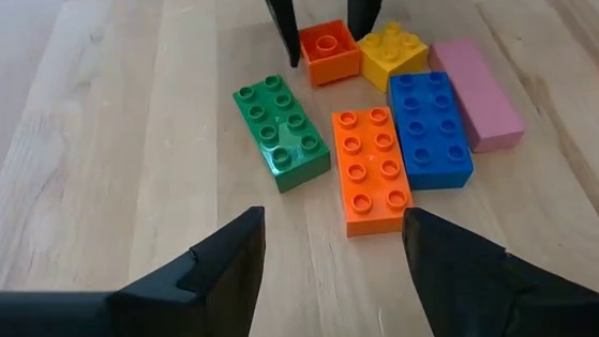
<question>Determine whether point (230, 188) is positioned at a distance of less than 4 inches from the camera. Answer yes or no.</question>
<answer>no</answer>
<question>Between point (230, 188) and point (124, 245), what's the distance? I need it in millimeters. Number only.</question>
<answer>63</answer>
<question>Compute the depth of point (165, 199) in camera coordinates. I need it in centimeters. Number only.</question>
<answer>19.6</answer>
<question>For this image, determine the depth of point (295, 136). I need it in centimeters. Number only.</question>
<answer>18.4</answer>
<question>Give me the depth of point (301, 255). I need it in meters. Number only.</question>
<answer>0.172</answer>
